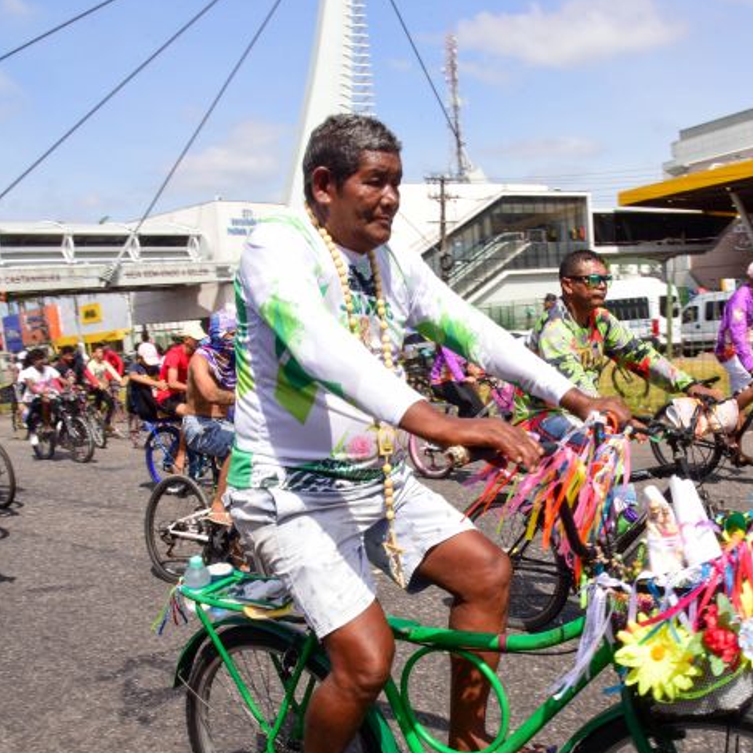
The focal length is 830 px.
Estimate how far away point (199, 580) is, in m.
2.698
